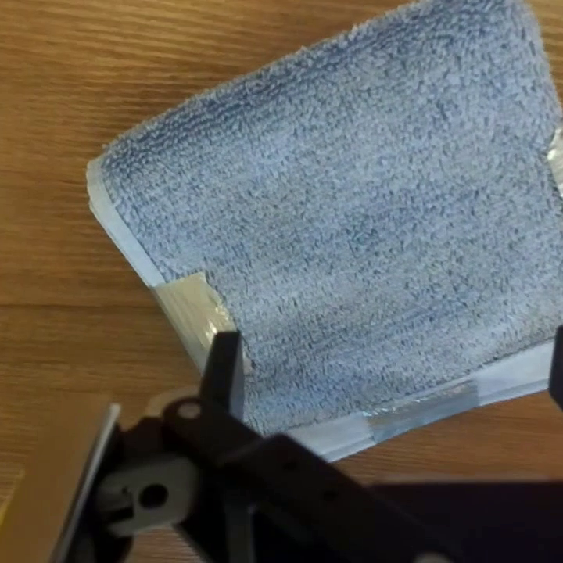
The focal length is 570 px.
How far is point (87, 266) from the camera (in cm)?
26.5
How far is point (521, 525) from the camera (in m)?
0.09
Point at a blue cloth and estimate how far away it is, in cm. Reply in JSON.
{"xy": [340, 184], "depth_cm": 21.7}
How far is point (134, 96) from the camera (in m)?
0.24
